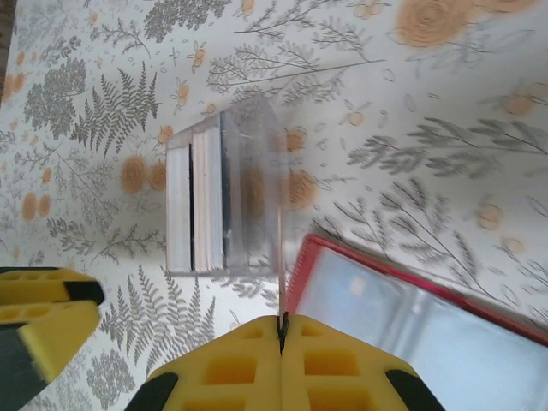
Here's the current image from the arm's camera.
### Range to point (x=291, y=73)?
About 25.5 cm from the camera.

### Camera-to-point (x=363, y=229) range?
Point (x=363, y=229) sits about 21.6 cm away.

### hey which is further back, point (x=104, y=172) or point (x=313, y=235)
That's point (x=104, y=172).

